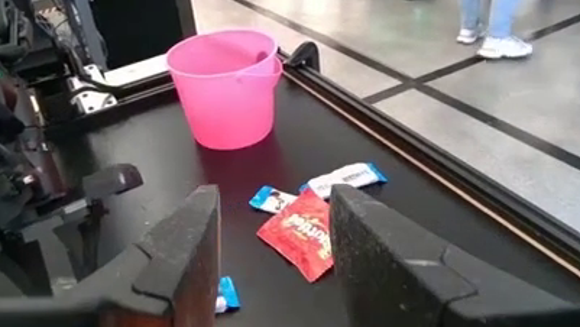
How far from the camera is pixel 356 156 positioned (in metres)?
0.583

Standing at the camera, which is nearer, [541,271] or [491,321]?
[491,321]

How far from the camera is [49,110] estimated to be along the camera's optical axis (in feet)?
2.166

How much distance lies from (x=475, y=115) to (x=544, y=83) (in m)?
0.479

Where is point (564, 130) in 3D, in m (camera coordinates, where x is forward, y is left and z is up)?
(2.077, -1.119, 0.140)

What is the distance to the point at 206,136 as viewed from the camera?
607 mm

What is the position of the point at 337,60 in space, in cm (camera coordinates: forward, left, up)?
(276.2, -27.0, 60.5)

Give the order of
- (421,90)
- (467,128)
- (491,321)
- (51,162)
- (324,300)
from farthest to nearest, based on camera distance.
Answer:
(421,90) → (467,128) → (324,300) → (51,162) → (491,321)

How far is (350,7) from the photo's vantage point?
3.479 m

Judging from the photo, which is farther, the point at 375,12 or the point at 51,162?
the point at 375,12

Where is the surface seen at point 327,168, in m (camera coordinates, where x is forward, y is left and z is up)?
(0.570, -0.042, -0.005)

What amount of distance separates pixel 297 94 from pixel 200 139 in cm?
18.3

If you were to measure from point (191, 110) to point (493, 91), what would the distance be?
82.52 inches

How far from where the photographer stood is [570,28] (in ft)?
9.475

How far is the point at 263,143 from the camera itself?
61.9 centimetres

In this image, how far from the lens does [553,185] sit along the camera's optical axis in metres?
1.809

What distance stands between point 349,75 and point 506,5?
0.859 meters

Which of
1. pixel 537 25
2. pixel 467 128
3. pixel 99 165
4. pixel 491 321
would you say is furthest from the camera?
pixel 537 25

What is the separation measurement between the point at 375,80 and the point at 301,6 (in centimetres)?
134.6

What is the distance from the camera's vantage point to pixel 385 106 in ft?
7.625

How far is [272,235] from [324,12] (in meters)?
3.203

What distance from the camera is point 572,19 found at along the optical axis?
9.772 ft

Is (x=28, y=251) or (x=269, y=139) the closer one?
(x=28, y=251)
